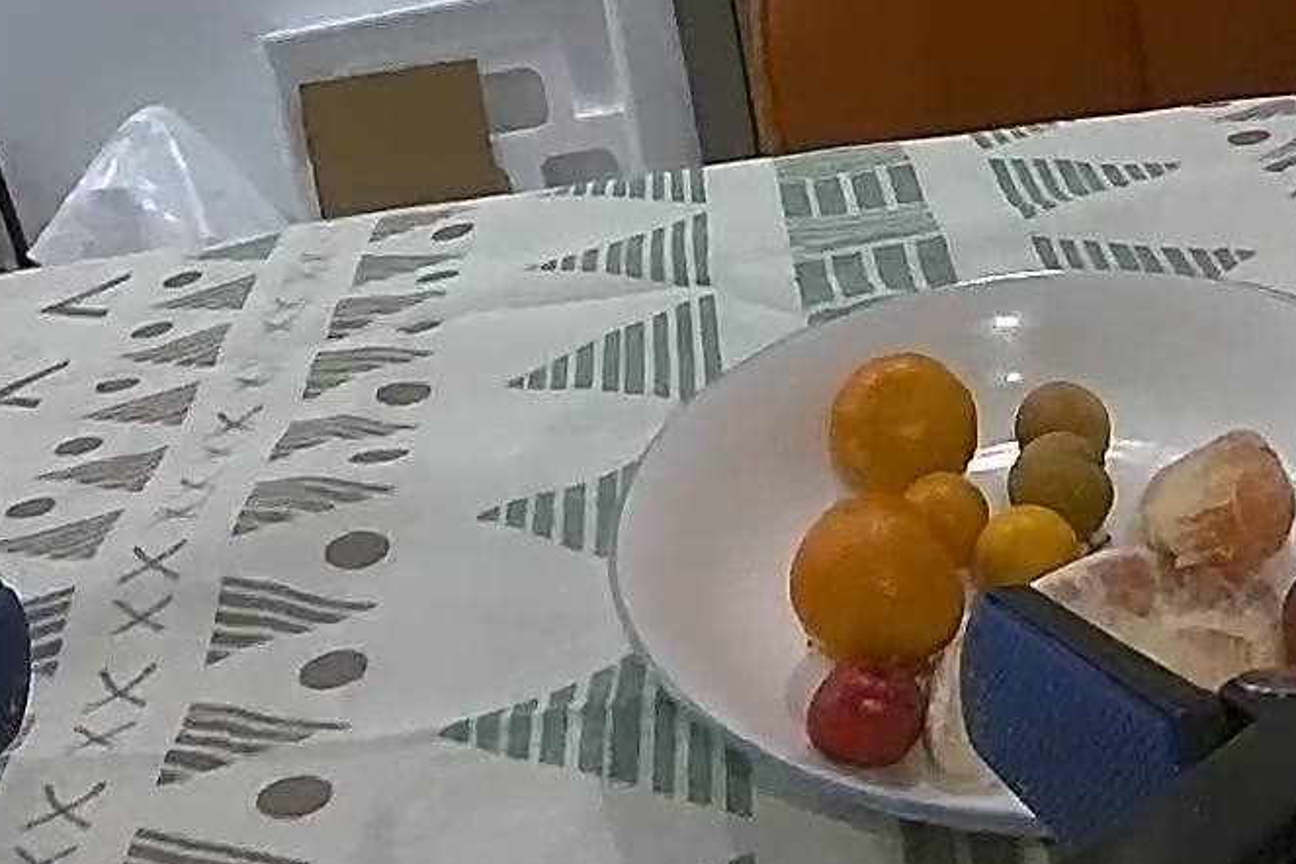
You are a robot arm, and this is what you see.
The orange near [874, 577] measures 3.5 cm across.
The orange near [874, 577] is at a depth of 30.2 cm.
